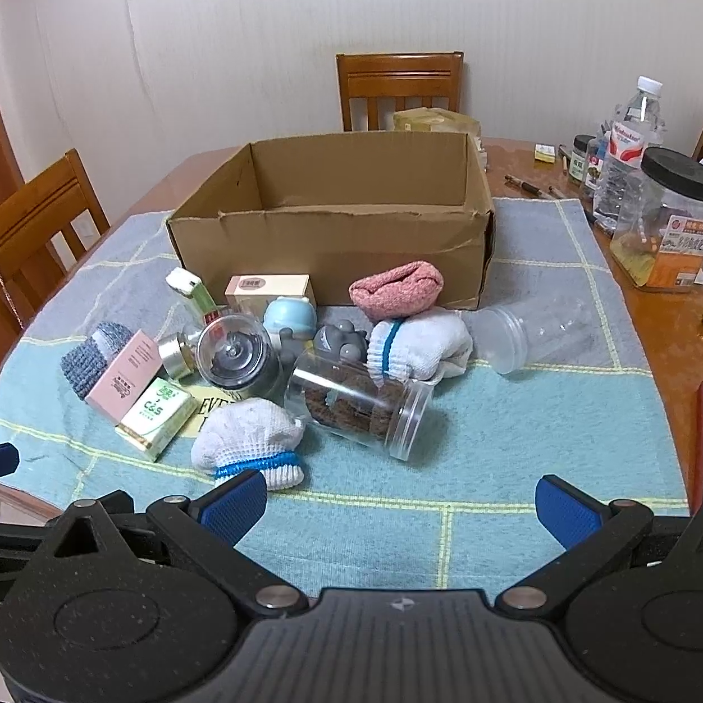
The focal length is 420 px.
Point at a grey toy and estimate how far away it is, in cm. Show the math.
Location: (333, 342)
Edge pixels: (314, 337), (367, 342)
Size in the image = √((367 - 314)² + (342 - 337)²) = 53 px
True size ≈ 4.1 cm
Distance = focal length · true size / size in the image = 420 · 4.1 / 53 = 32.5 cm
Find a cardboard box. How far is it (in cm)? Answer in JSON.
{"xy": [415, 182], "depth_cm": 49.4}
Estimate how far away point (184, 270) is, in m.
0.346
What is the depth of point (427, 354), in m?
0.297
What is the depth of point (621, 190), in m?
0.441
